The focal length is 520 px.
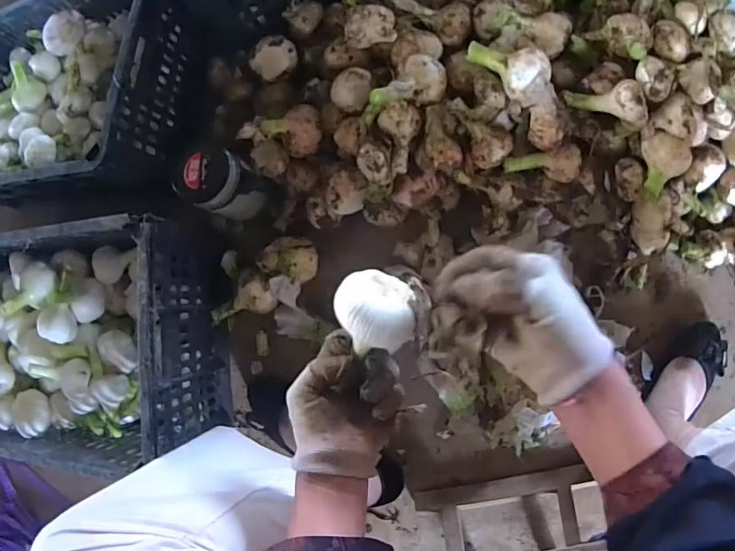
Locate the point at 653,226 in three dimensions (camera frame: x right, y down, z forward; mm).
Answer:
(341, -69, 553)

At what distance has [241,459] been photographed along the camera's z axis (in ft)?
1.737

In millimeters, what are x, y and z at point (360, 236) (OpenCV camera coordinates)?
(-9, -52, 683)

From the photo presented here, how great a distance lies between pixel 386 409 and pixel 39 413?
53.9 centimetres

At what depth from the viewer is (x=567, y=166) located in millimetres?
550

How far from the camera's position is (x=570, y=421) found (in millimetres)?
327

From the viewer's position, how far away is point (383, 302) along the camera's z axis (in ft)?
1.184

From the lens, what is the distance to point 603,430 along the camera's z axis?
0.308 meters

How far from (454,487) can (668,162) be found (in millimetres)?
497

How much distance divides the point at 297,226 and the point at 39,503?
736 mm

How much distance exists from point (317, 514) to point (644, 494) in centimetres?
24.6

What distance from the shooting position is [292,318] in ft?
2.288

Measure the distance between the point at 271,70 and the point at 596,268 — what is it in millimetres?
511

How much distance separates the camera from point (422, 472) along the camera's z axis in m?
0.658

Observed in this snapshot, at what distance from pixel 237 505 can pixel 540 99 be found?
19.93 inches

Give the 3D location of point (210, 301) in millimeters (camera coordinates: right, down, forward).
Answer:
(-214, 31, 677)

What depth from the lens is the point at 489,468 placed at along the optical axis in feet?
2.096

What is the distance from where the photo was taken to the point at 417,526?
667 mm
